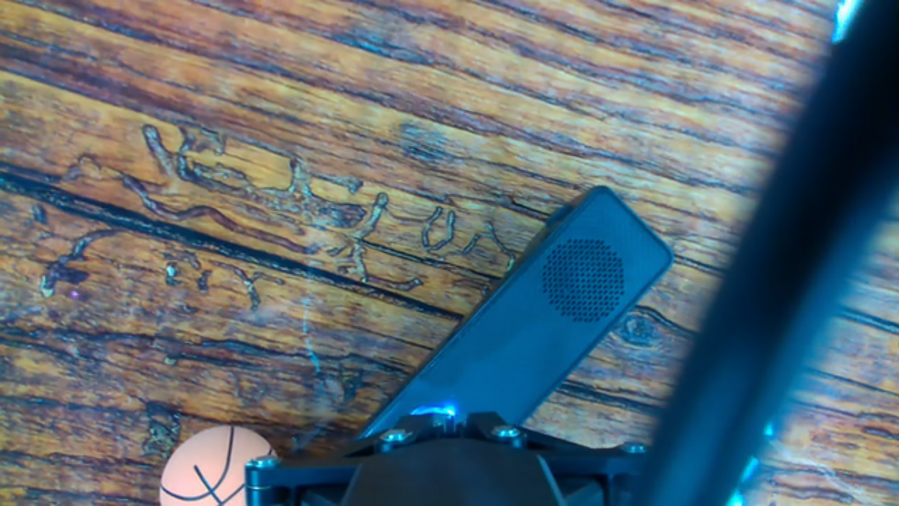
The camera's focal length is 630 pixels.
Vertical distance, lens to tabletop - 368 mm
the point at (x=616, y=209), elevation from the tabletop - 56 mm
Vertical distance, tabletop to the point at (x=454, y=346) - 51 mm
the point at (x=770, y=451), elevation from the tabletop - 0 mm
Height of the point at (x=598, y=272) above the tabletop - 56 mm
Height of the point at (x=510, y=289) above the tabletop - 53 mm
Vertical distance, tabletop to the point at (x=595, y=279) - 56 mm
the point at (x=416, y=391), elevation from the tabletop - 51 mm
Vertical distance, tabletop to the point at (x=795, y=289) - 0 mm
